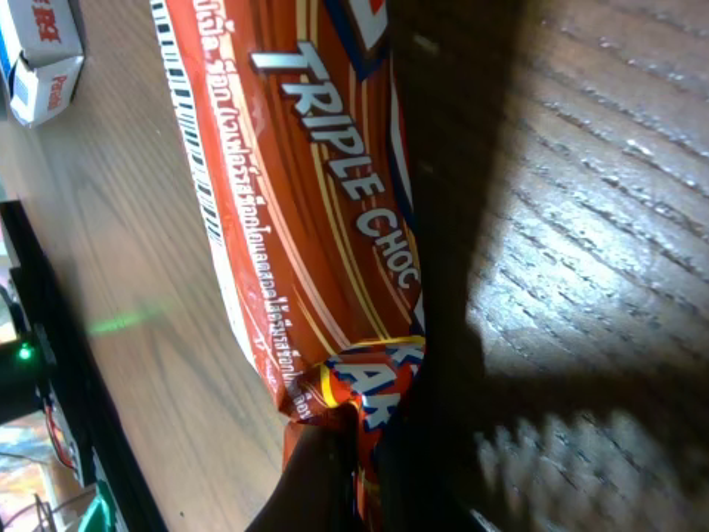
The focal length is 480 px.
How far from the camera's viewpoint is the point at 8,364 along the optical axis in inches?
14.66

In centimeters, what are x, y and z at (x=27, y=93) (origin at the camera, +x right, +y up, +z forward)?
(-13.7, 7.2, 20.0)

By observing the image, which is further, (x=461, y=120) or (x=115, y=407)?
(x=115, y=407)

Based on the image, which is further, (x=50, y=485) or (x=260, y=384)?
(x=50, y=485)

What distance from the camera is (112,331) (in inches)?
11.22

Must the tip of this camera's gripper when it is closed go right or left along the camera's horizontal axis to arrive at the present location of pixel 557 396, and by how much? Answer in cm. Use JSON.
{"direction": "right", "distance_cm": 2.7}

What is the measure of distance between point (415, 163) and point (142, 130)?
12.7 centimetres

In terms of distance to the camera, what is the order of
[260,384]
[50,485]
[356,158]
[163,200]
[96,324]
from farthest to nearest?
[50,485] > [96,324] > [163,200] > [260,384] > [356,158]

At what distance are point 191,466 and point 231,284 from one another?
0.598 ft

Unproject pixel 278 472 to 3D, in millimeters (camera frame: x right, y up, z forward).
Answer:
(-23, -62, 145)

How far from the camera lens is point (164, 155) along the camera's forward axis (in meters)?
0.15

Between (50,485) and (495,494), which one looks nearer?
(495,494)

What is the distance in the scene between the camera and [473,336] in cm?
7.3

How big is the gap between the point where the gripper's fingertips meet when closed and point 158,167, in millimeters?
116

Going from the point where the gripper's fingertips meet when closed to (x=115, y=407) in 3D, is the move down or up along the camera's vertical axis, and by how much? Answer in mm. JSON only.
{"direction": "down", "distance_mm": 64}

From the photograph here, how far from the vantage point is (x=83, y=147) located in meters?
0.24

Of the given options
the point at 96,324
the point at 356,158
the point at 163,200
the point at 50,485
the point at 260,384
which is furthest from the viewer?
the point at 50,485

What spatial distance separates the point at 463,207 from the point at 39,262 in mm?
482

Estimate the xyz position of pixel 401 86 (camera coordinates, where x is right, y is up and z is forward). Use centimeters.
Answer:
(0.7, 2.7, 7.3)

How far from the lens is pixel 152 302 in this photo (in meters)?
0.20

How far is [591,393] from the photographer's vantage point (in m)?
0.06

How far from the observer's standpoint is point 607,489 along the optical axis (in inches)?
2.43

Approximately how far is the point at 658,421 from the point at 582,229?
0.02 m

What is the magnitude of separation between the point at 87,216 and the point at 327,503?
25.7 cm

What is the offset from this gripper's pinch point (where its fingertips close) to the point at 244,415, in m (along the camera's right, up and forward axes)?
(-0.036, -0.014, 0.061)

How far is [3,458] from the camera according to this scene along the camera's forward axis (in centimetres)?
125.4

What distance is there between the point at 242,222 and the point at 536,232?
0.04m
